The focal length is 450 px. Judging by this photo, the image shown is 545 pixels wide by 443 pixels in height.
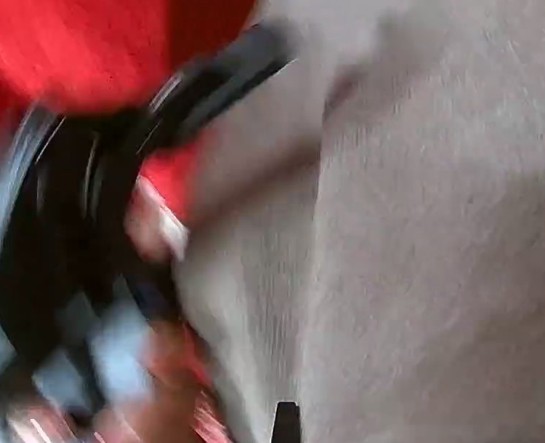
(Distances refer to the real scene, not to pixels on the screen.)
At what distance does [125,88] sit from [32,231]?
0.204 metres

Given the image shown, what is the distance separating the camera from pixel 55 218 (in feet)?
0.409

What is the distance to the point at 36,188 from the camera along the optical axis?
0.117 metres

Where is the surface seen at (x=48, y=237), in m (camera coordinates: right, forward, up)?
(-0.069, 0.127, -0.002)

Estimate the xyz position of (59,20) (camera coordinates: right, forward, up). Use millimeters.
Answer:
(-136, 244, 133)

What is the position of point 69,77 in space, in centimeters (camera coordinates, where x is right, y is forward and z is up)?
(-14.6, 29.1, 10.9)

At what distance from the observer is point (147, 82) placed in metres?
0.296

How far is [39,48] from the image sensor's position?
0.875 ft

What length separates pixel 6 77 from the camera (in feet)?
0.976

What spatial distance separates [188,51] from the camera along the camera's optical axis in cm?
28.9

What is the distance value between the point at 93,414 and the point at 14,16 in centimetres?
25.2

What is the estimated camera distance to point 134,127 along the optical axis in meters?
0.127

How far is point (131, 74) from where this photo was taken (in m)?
0.290

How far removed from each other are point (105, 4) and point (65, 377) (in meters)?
0.211

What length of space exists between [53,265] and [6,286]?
0.059 ft

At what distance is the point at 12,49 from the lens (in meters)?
0.268
